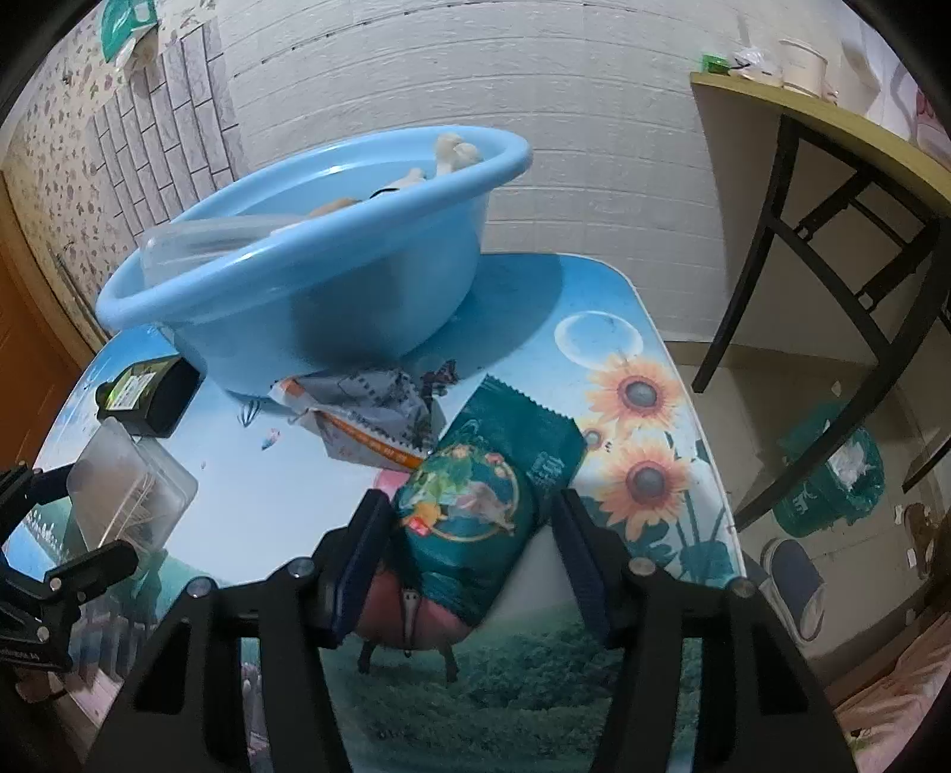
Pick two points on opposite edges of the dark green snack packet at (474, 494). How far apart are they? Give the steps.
Actual span ≈ 4.6 cm
Edge pixels: (423, 462), (534, 532)
Apparent span = √((534 - 423)² + (532 - 462)²) = 131 px
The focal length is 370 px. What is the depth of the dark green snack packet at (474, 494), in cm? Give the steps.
Distance = focal length · actual span / apparent span = 370 · 4.6 / 131 = 13.0 cm
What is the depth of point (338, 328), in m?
0.133
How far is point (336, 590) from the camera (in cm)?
7.0
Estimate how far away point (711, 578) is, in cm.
10.0
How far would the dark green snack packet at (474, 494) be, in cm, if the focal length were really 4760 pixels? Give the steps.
Distance = focal length · actual span / apparent span = 4760 · 4.6 / 131 = 167.1 cm
